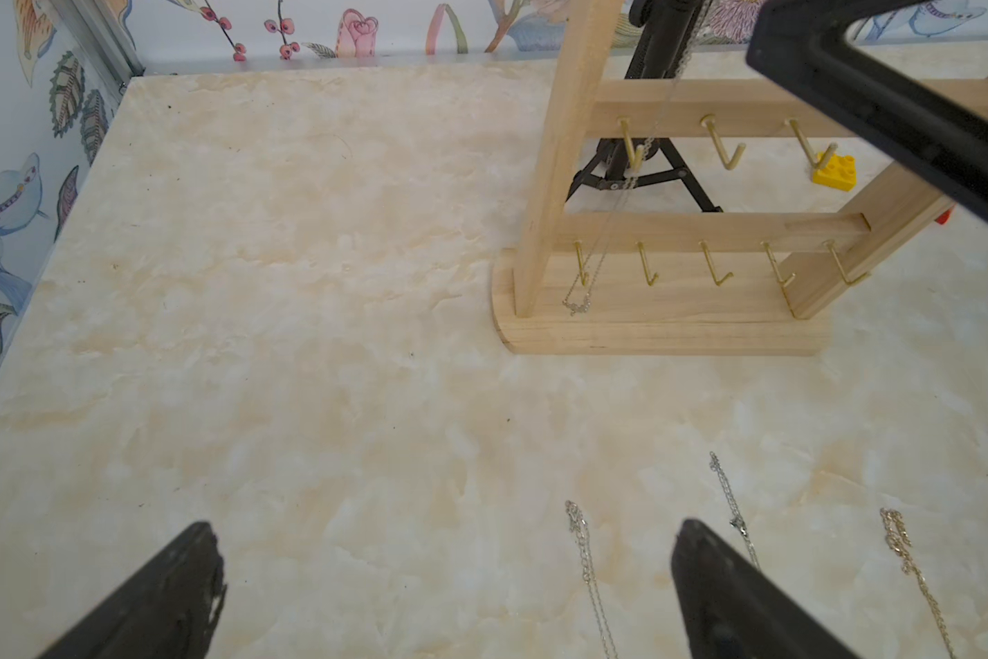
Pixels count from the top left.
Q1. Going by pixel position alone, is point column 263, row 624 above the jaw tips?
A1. no

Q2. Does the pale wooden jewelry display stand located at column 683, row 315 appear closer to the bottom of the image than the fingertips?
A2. no

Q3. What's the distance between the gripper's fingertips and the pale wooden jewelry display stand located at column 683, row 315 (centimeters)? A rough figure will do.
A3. 31 centimeters

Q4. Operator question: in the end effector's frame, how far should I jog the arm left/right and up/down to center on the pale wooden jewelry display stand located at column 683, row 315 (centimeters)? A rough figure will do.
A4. 18 centimeters right; 9 centimeters down

